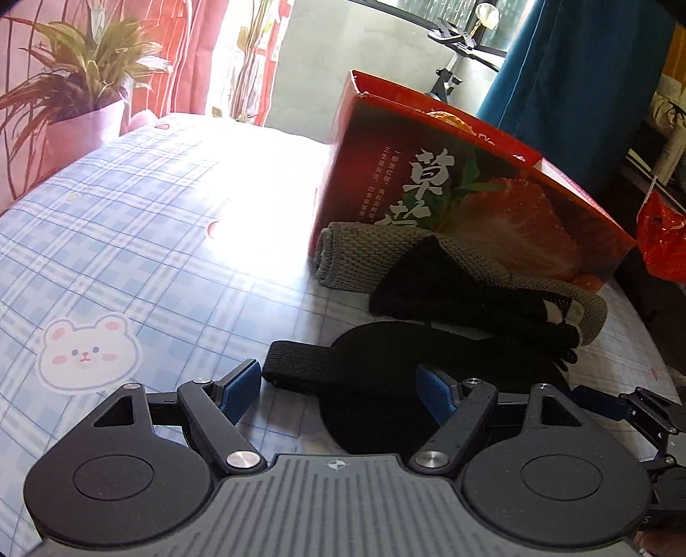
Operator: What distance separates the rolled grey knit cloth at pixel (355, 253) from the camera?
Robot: 19.7 centimeters
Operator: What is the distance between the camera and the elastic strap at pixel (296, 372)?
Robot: 15.2 centimeters
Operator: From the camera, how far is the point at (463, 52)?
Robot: 121.2 centimeters
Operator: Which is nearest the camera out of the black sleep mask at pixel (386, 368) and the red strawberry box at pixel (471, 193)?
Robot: The black sleep mask
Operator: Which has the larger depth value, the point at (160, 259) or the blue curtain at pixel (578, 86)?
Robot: The blue curtain at pixel (578, 86)
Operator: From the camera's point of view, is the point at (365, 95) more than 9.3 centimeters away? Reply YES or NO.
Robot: YES
